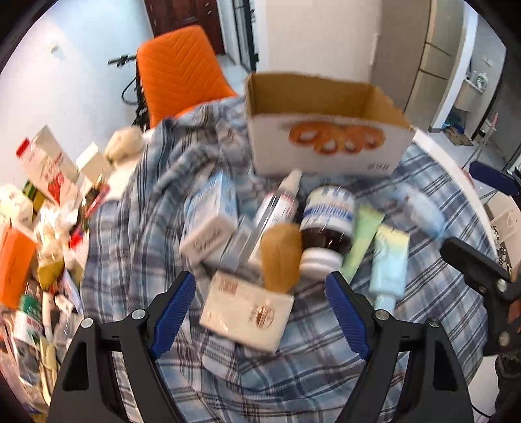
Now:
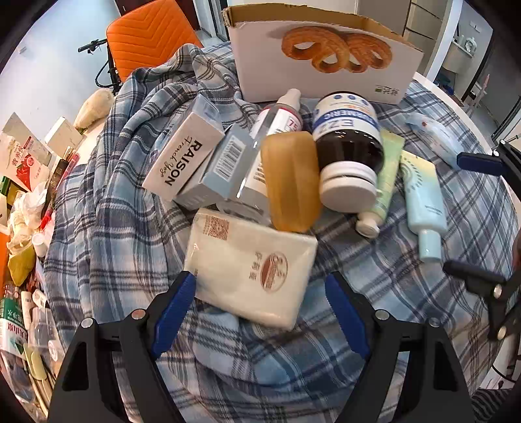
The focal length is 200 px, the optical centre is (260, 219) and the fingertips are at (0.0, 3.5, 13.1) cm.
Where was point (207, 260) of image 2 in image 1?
[220, 306]
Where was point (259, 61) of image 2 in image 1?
[271, 146]
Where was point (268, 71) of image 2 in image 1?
[278, 153]
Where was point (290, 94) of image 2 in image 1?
[292, 176]
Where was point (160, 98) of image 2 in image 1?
[187, 159]
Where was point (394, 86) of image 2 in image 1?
[385, 162]
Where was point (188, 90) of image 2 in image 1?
[210, 154]
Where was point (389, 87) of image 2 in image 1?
[380, 164]
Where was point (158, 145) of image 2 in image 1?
[186, 209]
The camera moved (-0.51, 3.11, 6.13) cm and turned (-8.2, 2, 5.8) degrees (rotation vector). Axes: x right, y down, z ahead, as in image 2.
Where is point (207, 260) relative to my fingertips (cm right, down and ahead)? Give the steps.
Same point in image 1: (220, 306)
Lens distortion: too large to triangulate
Estimated depth ≈ 10.7 cm
Right of the camera = (x - centre x) * depth / focal length = (207 - 260) * 10.7 / 200 = -2.8 cm
Down from the camera = (y - centre y) * depth / focal length = (260 - 219) * 10.7 / 200 = 2.2 cm
Offset = (right, down, depth) - fingertips = (-2.8, 2.2, 10.7) - (0.0, 3.5, 13.1) = (-2.8, -1.3, -2.4) cm
Would the fingertips close on that exact spot? maybe
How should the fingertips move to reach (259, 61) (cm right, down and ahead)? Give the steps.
Same point in image 1: (271, 146)
Lens distortion: too large to triangulate
Estimated depth ≈ 13.6 cm
Right of the camera ≈ -0.1 cm
Down from the camera ≈ -14.1 cm
Offset = (right, down, depth) - fingertips = (-0.1, -14.1, 13.6) - (0.0, 3.5, 13.1) = (-0.1, -17.6, 0.5) cm
Would the fingertips close on that exact spot? no
